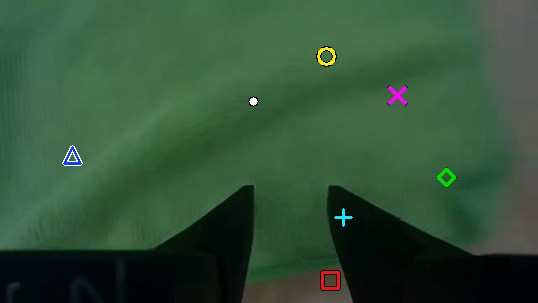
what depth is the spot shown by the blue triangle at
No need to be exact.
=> Approximately 12 centimetres.
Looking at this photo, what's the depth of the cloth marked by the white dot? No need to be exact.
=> Approximately 13 centimetres.
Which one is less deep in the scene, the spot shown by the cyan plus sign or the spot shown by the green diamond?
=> The spot shown by the cyan plus sign.
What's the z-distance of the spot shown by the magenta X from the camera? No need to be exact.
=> Approximately 13 centimetres.
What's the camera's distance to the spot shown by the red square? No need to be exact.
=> Approximately 11 centimetres.
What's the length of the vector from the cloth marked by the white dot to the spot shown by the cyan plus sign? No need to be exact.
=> Approximately 7 centimetres.
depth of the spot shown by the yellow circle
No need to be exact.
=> Approximately 13 centimetres.
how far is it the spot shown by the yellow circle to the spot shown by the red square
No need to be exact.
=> Approximately 10 centimetres.
